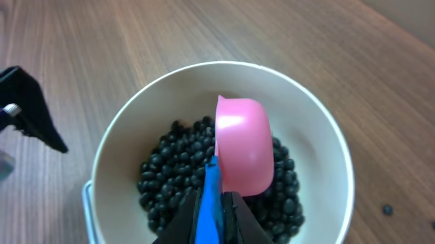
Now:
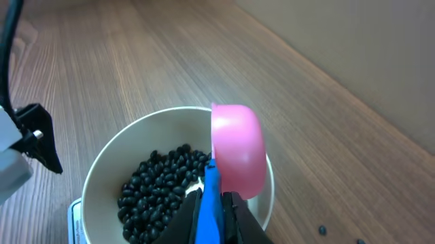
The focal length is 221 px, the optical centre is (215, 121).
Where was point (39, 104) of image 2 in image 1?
[19, 68]
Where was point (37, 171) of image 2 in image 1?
[44, 147]
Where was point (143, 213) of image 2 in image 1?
[170, 200]
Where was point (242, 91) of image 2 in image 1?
[273, 41]
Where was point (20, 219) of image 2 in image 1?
[34, 201]
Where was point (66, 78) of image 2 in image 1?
[63, 40]
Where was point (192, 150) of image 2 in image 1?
hidden
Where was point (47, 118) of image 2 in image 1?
[33, 86]
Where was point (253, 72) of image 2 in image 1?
[284, 18]
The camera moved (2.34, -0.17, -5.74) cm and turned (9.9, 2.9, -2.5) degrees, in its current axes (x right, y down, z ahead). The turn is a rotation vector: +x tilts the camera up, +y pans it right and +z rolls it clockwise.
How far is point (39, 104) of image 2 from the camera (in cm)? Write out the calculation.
Same point in image 1: (19, 68)
Lens distortion: small
With the camera's turn undone = (19, 68) rotated by (-9.9, -2.9, 2.5) degrees = (6, 97)
Shift in x = 6 - 39 = -33 px
Pixels from centre = 6 - 215 = -209 px
Depth = (focal length * move right - pixels from centre * move ahead) / shift = (221 * 2.34 - (-209) * (-5.74)) / (-33) = (517.14 - 1199.66) / (-33) = -682.52 / (-33) = 20.7 cm
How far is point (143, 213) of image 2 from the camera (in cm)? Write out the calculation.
Same point in image 1: (170, 200)
Lens distortion: small
With the camera's turn undone = (170, 200) rotated by (-9.9, -2.9, 2.5) degrees = (149, 245)
Shift in y = 245 - 213 = 32 px
Pixels from centre = 245 - 121 = 124 px
Depth = (focal length * move down - pixels from centre * move ahead) / shift = (221 * (-0.17) - 124 * (-5.74)) / 32 = (-37.57 - (-711.76)) / 32 = 674.19 / 32 = 21.1 cm
